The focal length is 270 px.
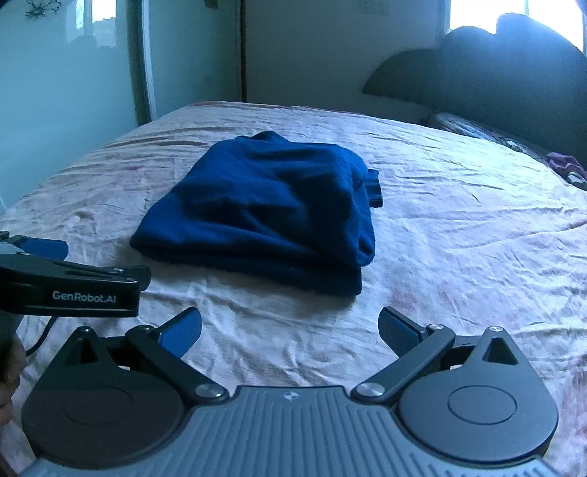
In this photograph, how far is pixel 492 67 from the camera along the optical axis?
3.100 ft

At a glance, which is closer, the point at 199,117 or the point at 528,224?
the point at 528,224

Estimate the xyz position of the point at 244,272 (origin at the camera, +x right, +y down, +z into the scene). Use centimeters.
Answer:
(-3.9, 2.0, 21.3)

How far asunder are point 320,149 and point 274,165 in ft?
0.18

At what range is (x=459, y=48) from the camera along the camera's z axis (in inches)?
38.32

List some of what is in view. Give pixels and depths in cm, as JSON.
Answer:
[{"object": "dark scalloped headboard", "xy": [495, 73], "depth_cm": 95.6}, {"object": "sheet", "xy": [458, 239], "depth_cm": 26.1}]

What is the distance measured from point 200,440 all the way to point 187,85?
142.3cm

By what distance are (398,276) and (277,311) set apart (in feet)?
0.35

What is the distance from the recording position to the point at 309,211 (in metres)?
0.24

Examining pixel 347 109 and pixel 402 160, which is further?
pixel 347 109

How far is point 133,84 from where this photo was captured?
2.669ft

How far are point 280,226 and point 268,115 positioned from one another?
52.1 cm

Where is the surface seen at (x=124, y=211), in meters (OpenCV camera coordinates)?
(-0.206, -0.042, 0.287)

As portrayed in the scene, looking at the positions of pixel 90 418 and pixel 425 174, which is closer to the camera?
pixel 90 418

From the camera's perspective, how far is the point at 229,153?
1.016ft

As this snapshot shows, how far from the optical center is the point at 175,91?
1033 millimetres

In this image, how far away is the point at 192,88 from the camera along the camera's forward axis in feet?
3.73

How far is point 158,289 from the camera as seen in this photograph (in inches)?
7.83
